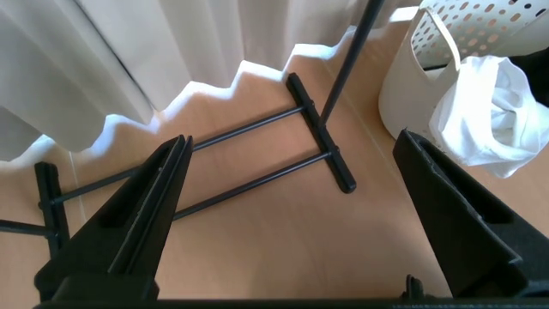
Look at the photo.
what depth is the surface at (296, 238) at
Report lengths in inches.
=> 29.1
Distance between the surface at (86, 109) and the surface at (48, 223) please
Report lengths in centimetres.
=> 30.8
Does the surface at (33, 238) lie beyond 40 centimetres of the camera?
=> Yes.
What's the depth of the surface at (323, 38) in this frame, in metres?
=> 0.930
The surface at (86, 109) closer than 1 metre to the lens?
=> Yes.
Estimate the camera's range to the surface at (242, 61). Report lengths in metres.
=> 0.919
